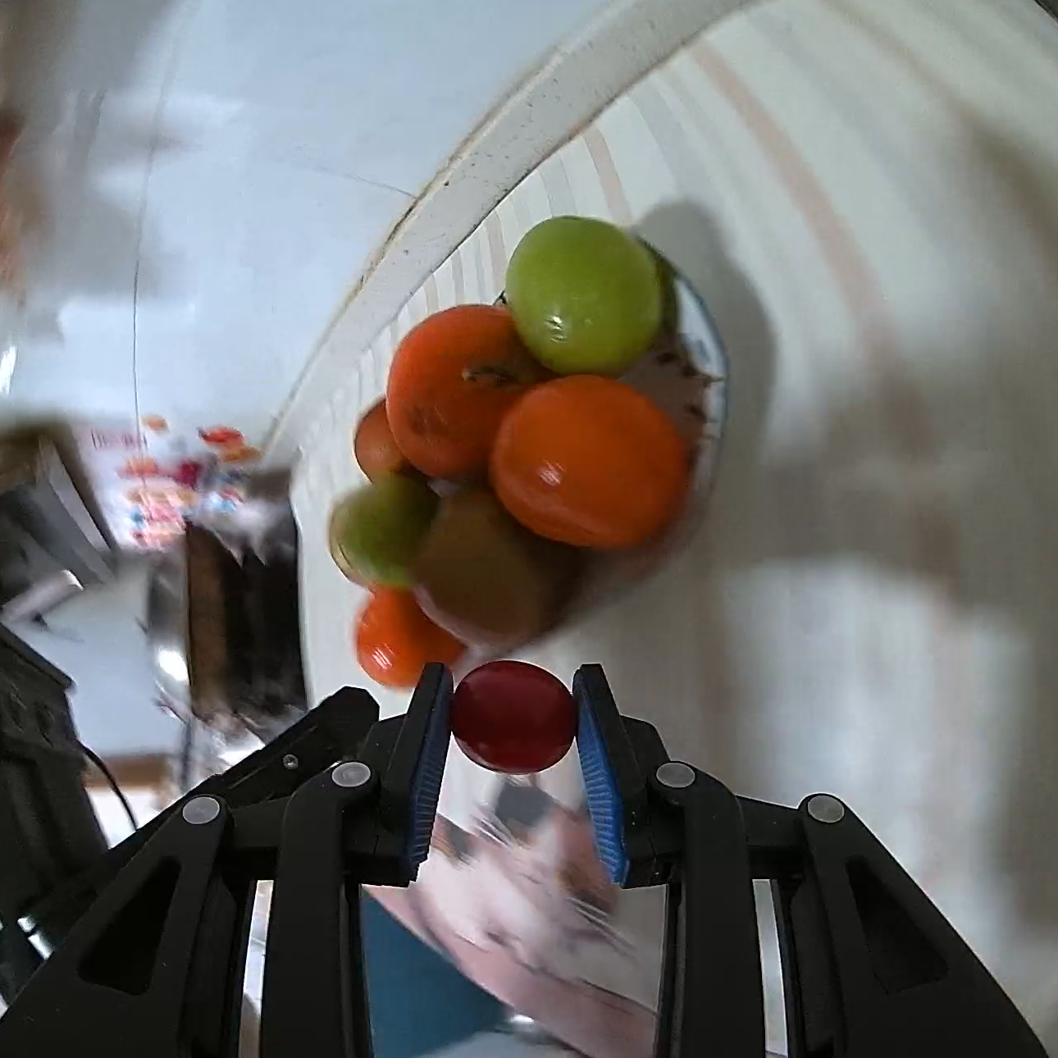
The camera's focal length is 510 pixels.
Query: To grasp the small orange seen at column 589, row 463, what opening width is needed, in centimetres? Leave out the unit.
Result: 6.1
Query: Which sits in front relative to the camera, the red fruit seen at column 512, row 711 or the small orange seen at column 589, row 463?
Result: red fruit
